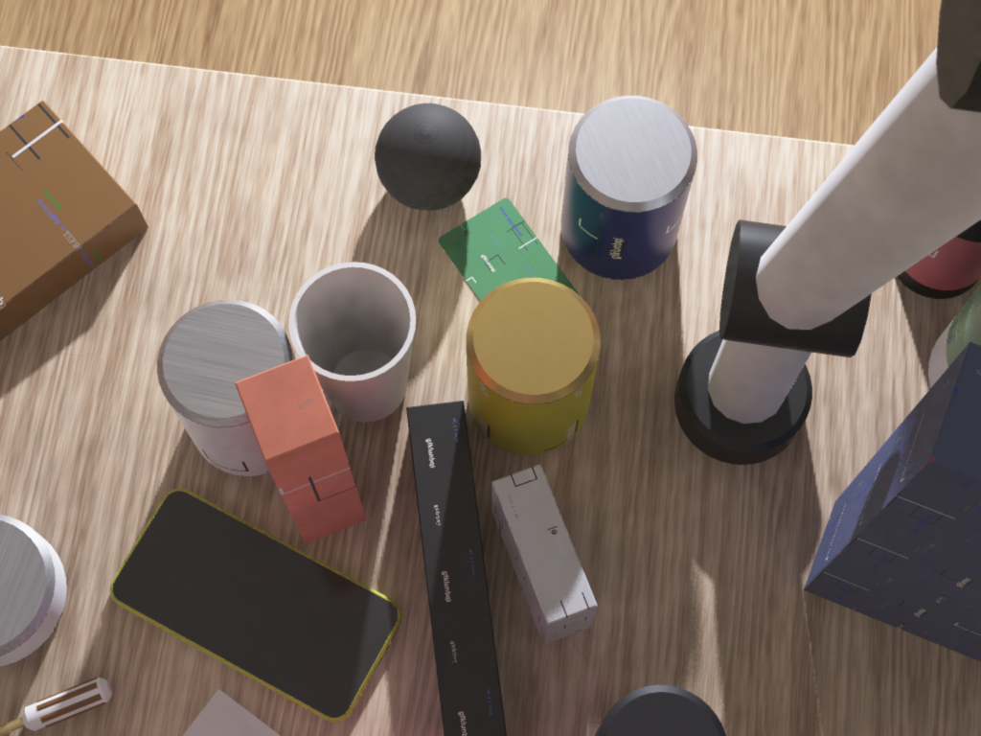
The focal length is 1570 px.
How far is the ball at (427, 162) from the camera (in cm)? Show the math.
True size ≈ 6.5 cm
Endpoints: (427, 103), (427, 210)
Size in the image = 210 − 103 = 107 px
Depth = focal length × true size / size in the image = 1570 × 6.5 / 107 = 95.4 cm
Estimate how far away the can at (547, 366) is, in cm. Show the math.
True size ≈ 7.1 cm
Endpoints: (467, 366), (596, 366)
Size in the image = 596 − 467 = 129 px
Depth = focal length × true size / size in the image = 1570 × 7.1 / 129 = 86.4 cm
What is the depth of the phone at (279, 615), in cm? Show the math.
True size ≈ 16.2 cm
Endpoints: (138, 537), (376, 669)
Size in the image = √((376 − 138)² + (669 − 537)²) = 272 px
Depth = focal length × true size / size in the image = 1570 × 16.2 / 272 = 93.5 cm
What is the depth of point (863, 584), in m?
0.864
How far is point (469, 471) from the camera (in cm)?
90.7
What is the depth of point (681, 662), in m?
0.912
